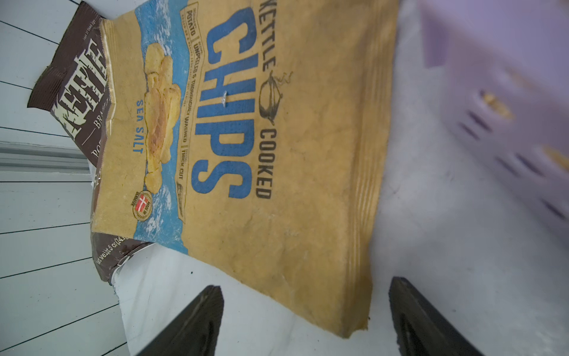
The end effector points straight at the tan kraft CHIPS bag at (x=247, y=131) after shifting 2.8cm left and 5.8cm up.
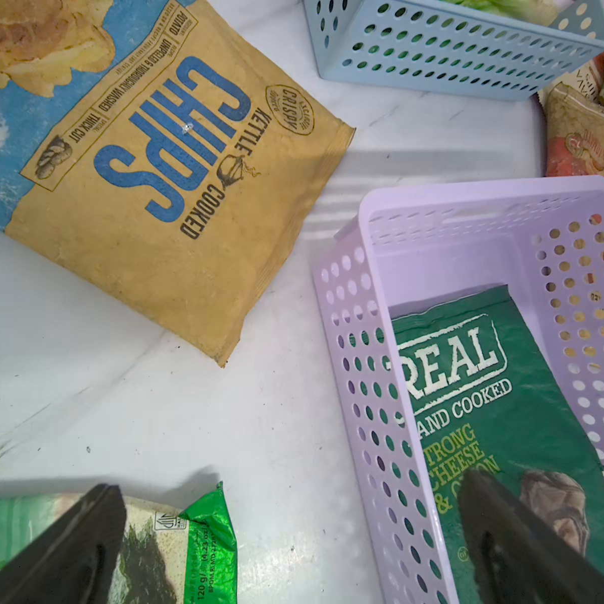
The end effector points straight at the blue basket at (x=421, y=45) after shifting 11.7cm right and 13.7cm up.
